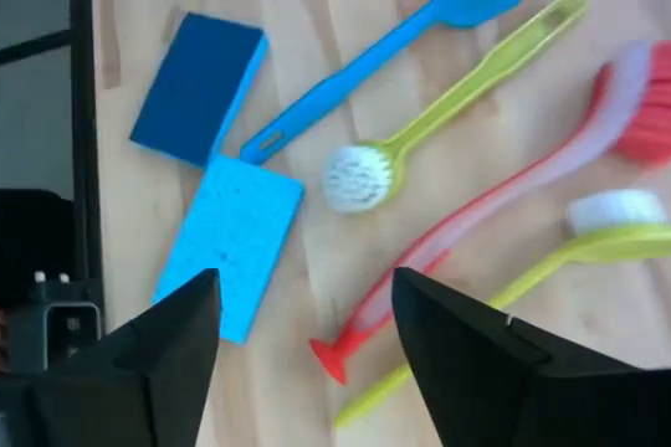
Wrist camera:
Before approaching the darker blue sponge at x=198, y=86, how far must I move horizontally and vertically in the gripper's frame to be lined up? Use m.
Go 0.067 meters left and 0.047 meters up.

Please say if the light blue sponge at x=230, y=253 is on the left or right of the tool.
Left for the light blue sponge at x=230, y=253.

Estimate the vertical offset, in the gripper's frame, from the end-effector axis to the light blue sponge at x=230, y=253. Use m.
It's 0.049 meters down in the gripper's frame.

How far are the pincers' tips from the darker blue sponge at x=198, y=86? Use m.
It's 0.217 meters.

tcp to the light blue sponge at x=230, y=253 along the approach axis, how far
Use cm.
13.1 centimeters along the approach axis.

